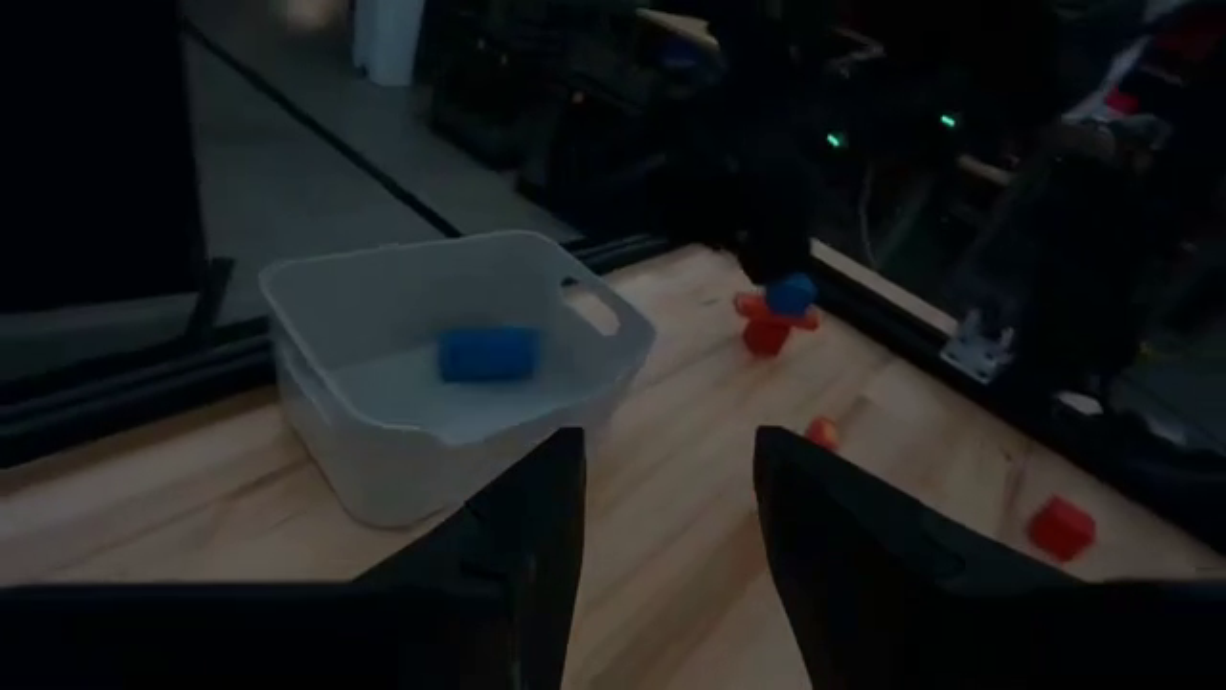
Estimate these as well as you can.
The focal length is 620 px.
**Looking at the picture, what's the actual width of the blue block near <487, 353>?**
3.8 centimetres

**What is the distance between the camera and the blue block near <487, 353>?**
41.4 centimetres

